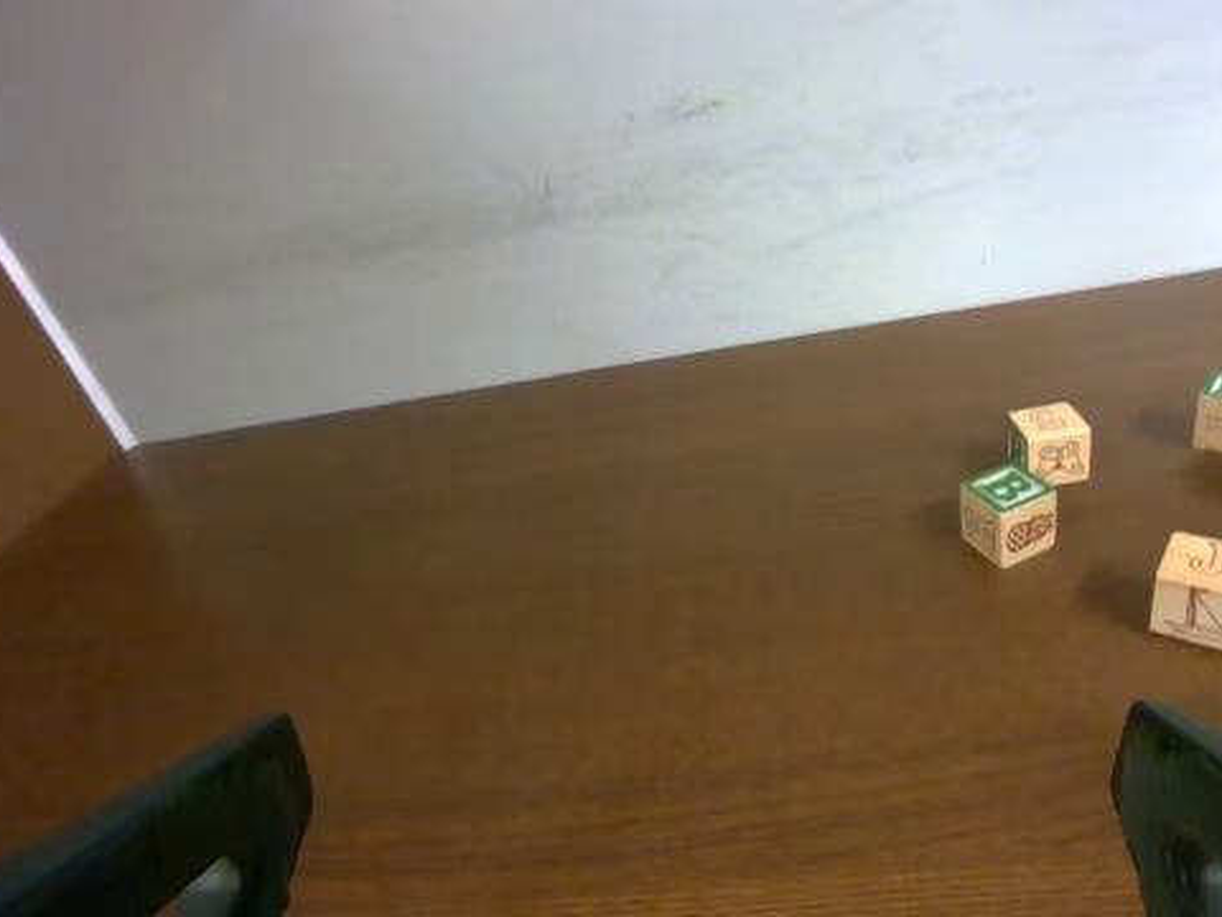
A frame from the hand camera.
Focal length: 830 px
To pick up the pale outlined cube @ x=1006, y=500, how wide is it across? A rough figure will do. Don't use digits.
Four centimetres

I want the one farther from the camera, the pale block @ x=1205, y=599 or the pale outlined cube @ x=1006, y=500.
The pale outlined cube

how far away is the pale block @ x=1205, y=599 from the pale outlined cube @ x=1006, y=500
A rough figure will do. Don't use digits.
Nine centimetres

